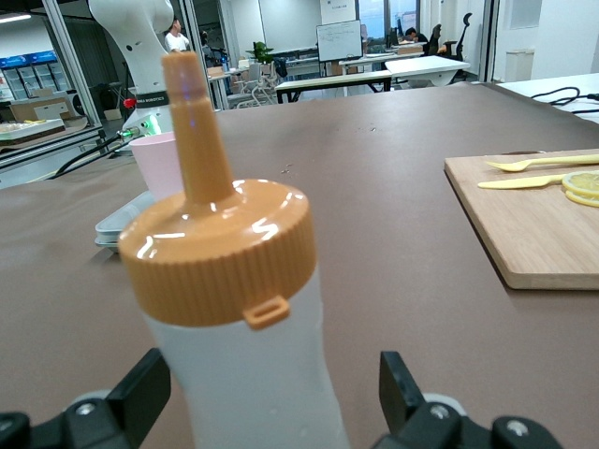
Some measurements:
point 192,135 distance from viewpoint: 7.7 cm
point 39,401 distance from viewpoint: 24.8 cm
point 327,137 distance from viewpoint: 87.8 cm
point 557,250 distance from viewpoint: 31.4 cm
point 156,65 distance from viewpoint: 91.5 cm
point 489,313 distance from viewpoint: 27.4 cm
